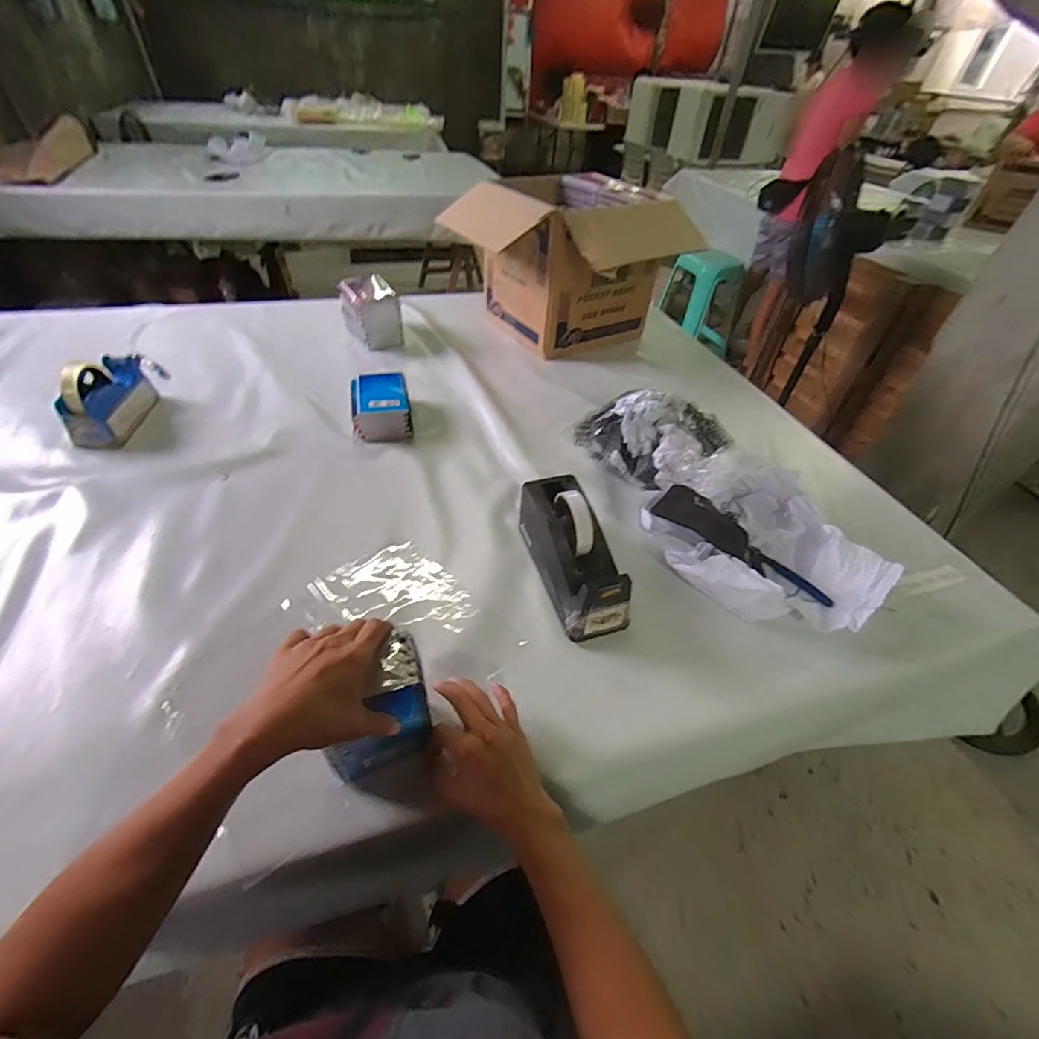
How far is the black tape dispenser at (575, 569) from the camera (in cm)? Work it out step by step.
Edge pixels: (539, 478), (610, 633)
Real span ≈ 21.6 cm
Span in the image = sqrt((610 - 539)^2 + (633 - 478)^2) = 170 px
Focal length ≈ 470 px
Distance = focal length * real span / span in the image = 470 * 21.6 / 170 = 59.7 cm
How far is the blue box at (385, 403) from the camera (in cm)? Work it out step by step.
Edge pixels: (380, 373), (380, 443)
Real span ≈ 12.7 cm
Span in the image = 443 - 373 = 70 px
Distance = focal length * real span / span in the image = 470 * 12.7 / 70 = 85.3 cm
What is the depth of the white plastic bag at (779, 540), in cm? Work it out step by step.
Edge pixels: (666, 477), (852, 630)
Real span ≈ 31.9 cm
Span in the image = sqrt((852 - 666)^2 + (630 - 477)^2) = 241 px
Distance = focal length * real span / span in the image = 470 * 31.9 / 241 = 62.2 cm
